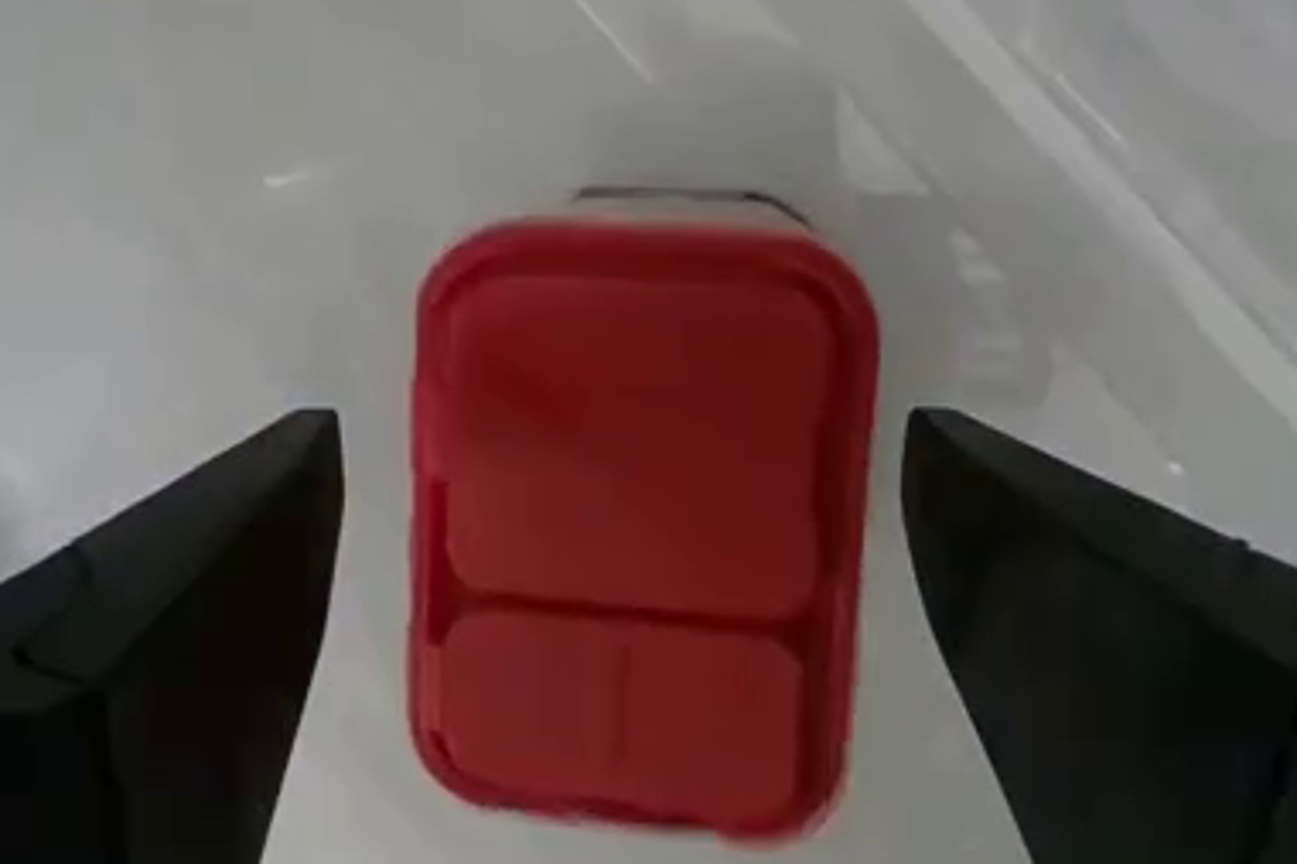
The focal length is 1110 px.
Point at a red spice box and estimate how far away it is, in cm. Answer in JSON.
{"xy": [643, 513], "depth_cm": 10.9}
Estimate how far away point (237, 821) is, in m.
0.080
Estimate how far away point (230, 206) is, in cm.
20.3
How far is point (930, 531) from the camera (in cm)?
10.0
